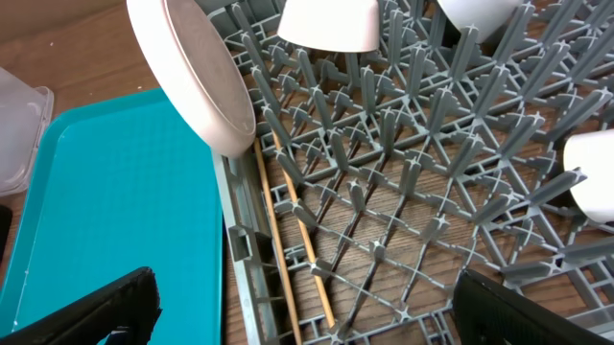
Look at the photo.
Is the small white cup at pixel <589, 148> sitting left or right of the fingertips?
right
How far does the hand have to reach forward to get level with the small white cup at pixel <589, 148>? Use cm. Round it.
16
From the wrist cam's point of view, where is the grey dish rack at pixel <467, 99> relative to the gripper's aim, horizontally and vertically? Use cm. Round it. Count right and up as positive.
(18, 0)
Looking down the gripper's axis, how far ahead of the tips is the grey dish rack? Use cm. Round it.
27
